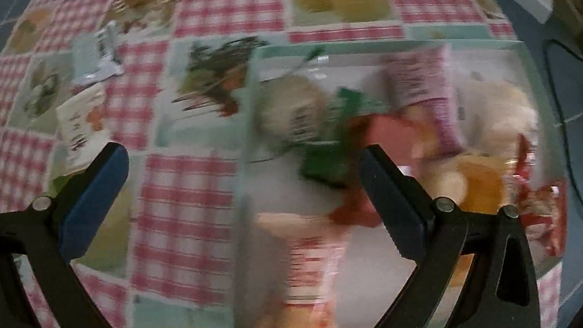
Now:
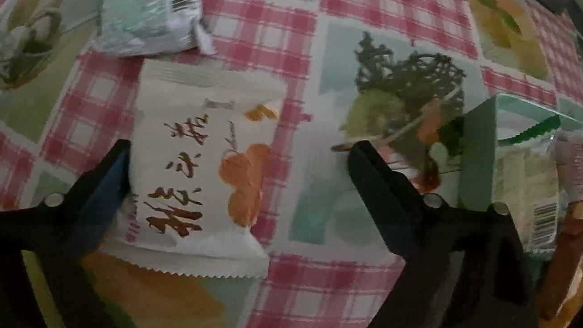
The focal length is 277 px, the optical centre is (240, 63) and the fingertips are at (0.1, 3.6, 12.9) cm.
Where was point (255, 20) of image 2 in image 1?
[141, 53]
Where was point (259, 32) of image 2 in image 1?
[143, 58]
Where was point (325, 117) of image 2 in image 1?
[169, 88]
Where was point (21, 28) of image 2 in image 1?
[38, 86]
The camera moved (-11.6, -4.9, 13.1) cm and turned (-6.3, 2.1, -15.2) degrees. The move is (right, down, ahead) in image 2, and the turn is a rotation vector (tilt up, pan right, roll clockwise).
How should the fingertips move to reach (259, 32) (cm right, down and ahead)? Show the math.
Same point in image 1: (143, 58)
Lens distortion: too large to triangulate
Depth ~ 14.6 cm
Right of the camera = (x - centre x) * depth / focal length = (259 - 240) * 14.6 / 277 = 1.0 cm
Down from the camera = (y - centre y) * depth / focal length = (32 - 63) * 14.6 / 277 = -1.6 cm
From the fingertips = (right, down, depth) - fingertips = (1.0, -1.6, 14.6) - (0.1, 3.6, 12.9) = (0.9, -5.2, 1.7) cm
If I closed now, would that point be between the fingertips? no
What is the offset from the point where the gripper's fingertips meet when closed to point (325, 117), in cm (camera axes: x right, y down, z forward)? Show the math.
Same point in image 1: (169, 88)
Lens distortion: small
Corrected for the turn = (169, 88) rotated by (6.3, -2.1, 15.2) degrees = (158, 37)
Parallax in x = 158 - 325 = -167 px
Pixels from centre = 158 - 240 = -82 px
Depth = (focal length * move right - pixels from centre * move ahead) / parallax = (277 * (-11.6) - (-82) * 13.1) / (-167) = (-3213.2 - (-1074.2)) / (-167) = -2139 / (-167) = 12.8 cm
Right of the camera ~ 4.1 cm
Down from the camera ~ 2.6 cm
From the fingertips = (right, down, depth) - fingertips = (4.1, 2.6, 12.8) - (0.1, 3.6, 12.9) = (4.0, -1.0, -0.1) cm
If I closed now, would that point be between the fingertips? maybe
